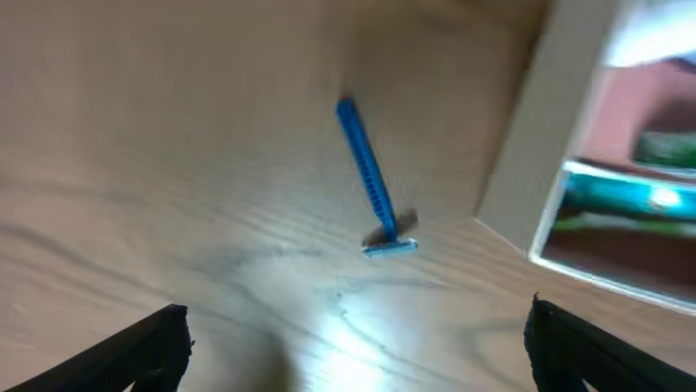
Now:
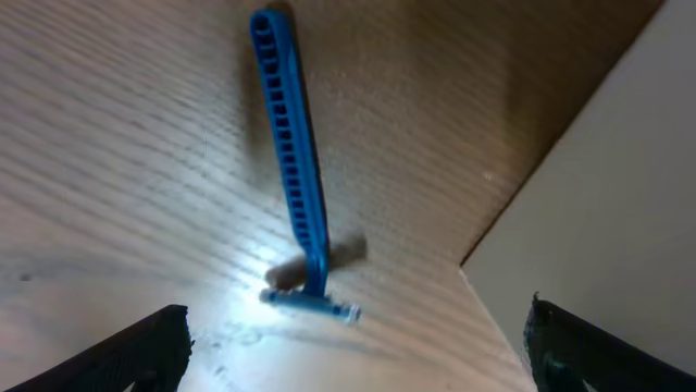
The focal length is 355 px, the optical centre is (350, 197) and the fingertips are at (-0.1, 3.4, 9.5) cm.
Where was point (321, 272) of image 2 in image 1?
[392, 230]
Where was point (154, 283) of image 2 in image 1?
[301, 256]
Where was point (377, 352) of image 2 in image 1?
[439, 286]
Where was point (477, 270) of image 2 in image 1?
[490, 212]
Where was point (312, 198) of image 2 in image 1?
[380, 186]
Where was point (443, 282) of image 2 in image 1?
[468, 229]
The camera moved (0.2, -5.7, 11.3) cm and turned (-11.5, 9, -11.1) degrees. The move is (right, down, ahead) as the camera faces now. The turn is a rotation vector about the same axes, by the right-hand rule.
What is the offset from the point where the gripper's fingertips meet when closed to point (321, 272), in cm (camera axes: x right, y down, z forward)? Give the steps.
Match in image 1: (392, 230)
Lens distortion: small
Corrected for the turn = (392, 230) rotated by (11.5, -9, 11.1) degrees = (336, 161)
Parallax in y = 161 - 272 = -111 px
Pixels from centre = 161 - 197 = -36 px
Depth = (focal length * move down - pixels from centre * move ahead) / parallax = (355 * (-5.7) - (-36) * 11.3) / (-111) = (-2023.5 - (-406.8)) / (-111) = -1616.7 / (-111) = 14.6 cm
Right of the camera = (x - centre x) * depth / focal length = (321 - 350) * 14.6 / 355 = -1.2 cm
Down from the camera = (y - centre y) * depth / focal length = (272 - 197) * 14.6 / 355 = 3.1 cm
From the fingertips = (right, down, depth) - fingertips = (-1.2, 3.1, 14.6) - (-0.1, 3.4, 9.5) = (-1.1, -0.3, 5.1) cm
Between the fingers? no
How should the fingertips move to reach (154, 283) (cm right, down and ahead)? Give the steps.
Match in image 1: (301, 256)
Lens distortion: small
Corrected for the turn = (301, 256) rotated by (11.5, -9, 11.1) degrees = (240, 169)
Parallax in y = 169 - 283 = -114 px
Pixels from centre = 169 - 197 = -28 px
Depth = (focal length * move down - pixels from centre * move ahead) / parallax = (355 * (-5.7) - (-28) * 11.3) / (-114) = (-2023.5 - (-316.4)) / (-114) = -1707.1 / (-114) = 15.0 cm
Right of the camera = (x - centre x) * depth / focal length = (154 - 350) * 15.0 / 355 = -8.3 cm
Down from the camera = (y - centre y) * depth / focal length = (283 - 197) * 15.0 / 355 = 3.6 cm
From the fingertips = (right, down, depth) - fingertips = (-8.3, 3.6, 15.0) - (-0.1, 3.4, 9.5) = (-8.2, 0.2, 5.5) cm
Between the fingers? no
